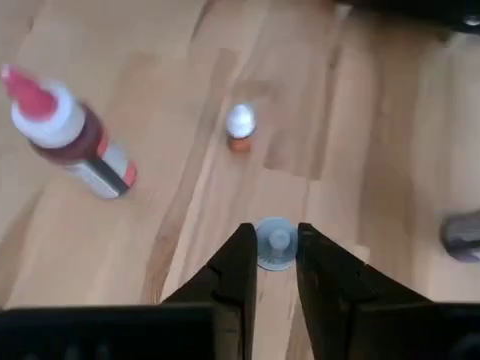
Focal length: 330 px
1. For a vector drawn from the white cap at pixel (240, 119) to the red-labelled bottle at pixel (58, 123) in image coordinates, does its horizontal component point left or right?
Left.
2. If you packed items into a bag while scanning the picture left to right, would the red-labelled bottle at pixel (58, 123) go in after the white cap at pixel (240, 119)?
No.
